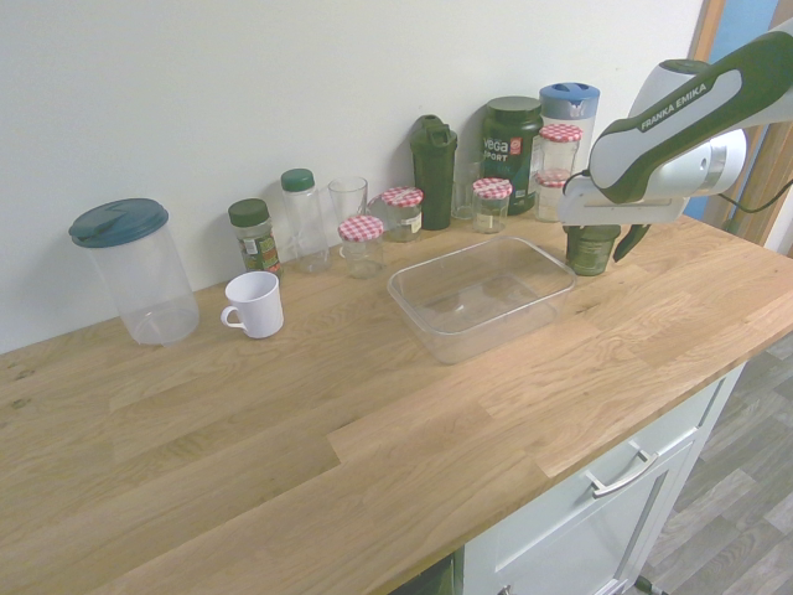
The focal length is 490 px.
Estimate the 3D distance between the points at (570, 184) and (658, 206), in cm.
15.1
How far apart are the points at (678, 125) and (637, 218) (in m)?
0.31
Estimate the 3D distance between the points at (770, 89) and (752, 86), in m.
0.01
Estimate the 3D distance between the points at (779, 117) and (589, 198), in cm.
32.0
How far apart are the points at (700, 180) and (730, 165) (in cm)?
3.5
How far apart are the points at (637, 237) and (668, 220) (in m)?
0.05
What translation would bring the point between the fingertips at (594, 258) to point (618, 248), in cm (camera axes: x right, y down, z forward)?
4.0, -1.7, -0.9
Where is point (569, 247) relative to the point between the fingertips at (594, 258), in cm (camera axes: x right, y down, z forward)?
-5.1, -1.8, -1.9
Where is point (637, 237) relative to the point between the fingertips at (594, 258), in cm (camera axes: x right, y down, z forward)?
5.3, -3.1, -5.0
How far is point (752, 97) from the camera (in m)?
0.42
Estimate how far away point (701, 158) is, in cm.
56.2
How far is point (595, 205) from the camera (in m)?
0.76
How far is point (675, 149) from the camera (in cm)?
50.0
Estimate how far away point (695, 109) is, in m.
0.47
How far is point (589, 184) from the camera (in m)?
0.73
